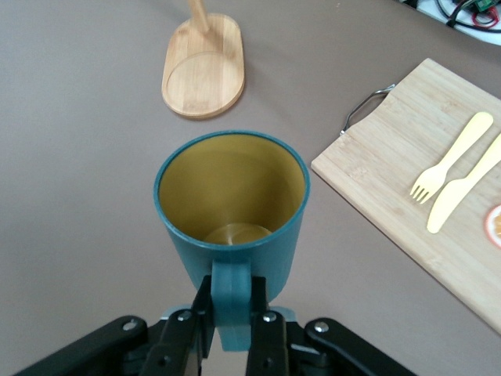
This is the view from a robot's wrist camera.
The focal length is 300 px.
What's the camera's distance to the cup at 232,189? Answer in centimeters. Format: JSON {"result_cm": 21.4}
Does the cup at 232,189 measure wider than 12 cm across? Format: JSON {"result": false}
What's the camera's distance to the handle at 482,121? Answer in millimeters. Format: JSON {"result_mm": 385}
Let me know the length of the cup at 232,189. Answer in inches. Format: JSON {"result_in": 4.3}
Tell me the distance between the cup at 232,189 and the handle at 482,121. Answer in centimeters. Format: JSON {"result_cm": 36.4}
